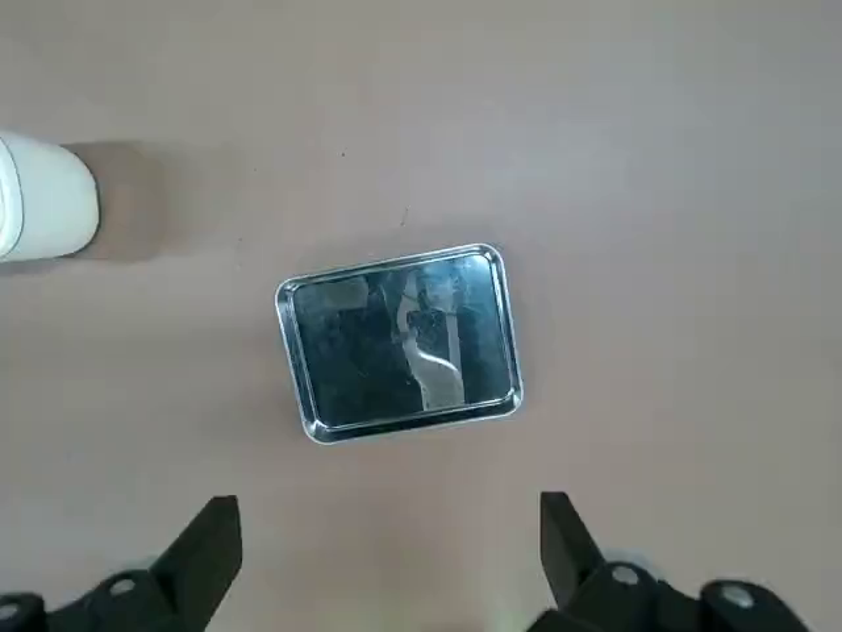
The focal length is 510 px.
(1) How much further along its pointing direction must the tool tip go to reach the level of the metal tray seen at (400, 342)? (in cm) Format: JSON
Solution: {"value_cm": 44.6}
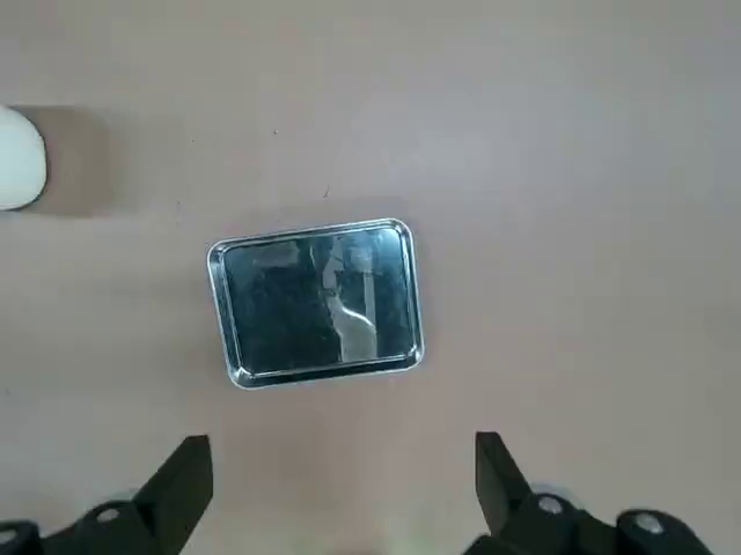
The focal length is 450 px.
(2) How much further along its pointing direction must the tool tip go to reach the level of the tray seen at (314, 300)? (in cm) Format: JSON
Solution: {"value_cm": 44.2}
